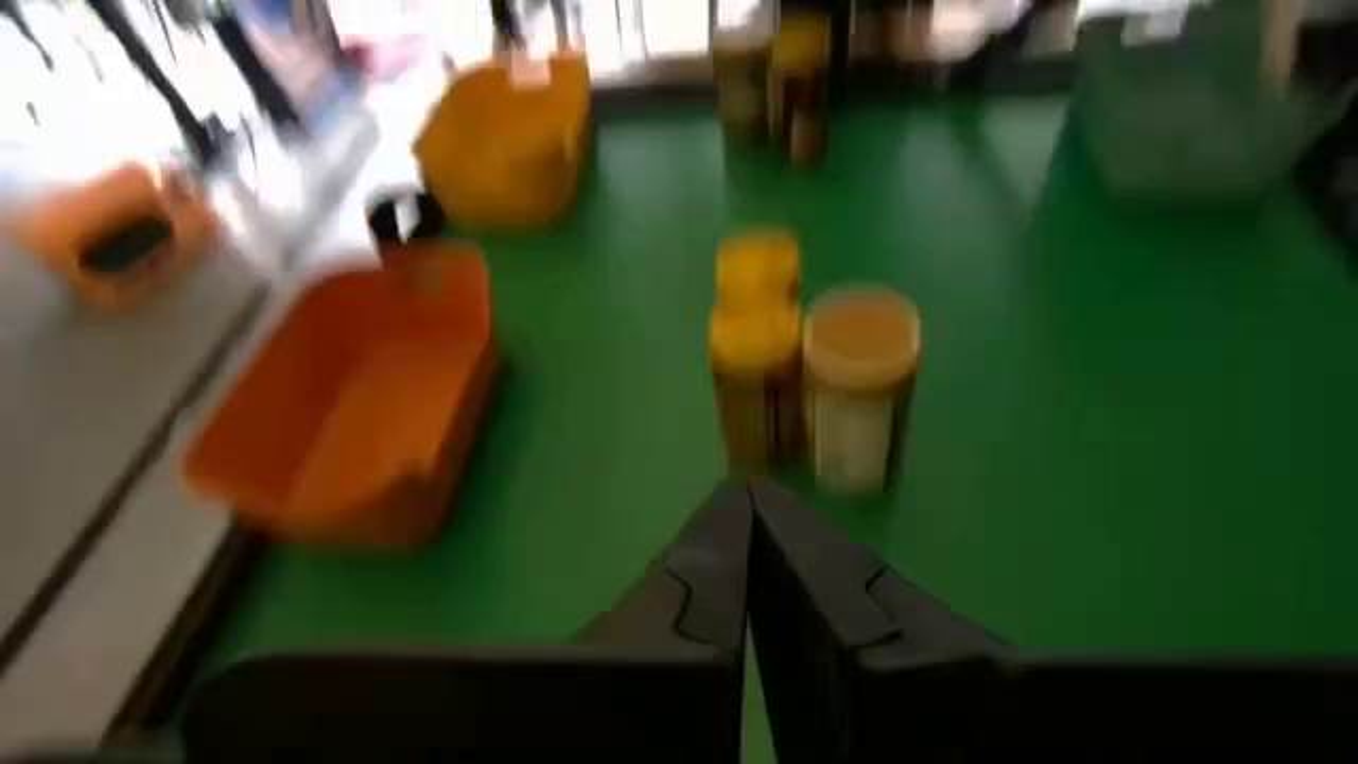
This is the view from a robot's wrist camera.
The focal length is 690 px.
- To pick up the tan-lidded jar at column 860, row 340, how wide is it across? A rough figure will do.
- ~5 cm
- Give me a length estimate for the tan-lidded jar at column 860, row 340. A rough figure will do.
- ~12 cm
- Between the tan-lidded jar at column 860, row 340 and the orange plastic bin at column 332, row 444, which is nearer the lens?
- the tan-lidded jar
- Checking: how far is the yellow-lidded jar at column 760, row 253 from my camera right now? A rough figure will do.
- ~40 cm
- How far apart, point to point, are the yellow-lidded jar at column 760, row 253 and the tan-lidded jar at column 860, row 340? A rough figure will do.
- ~8 cm
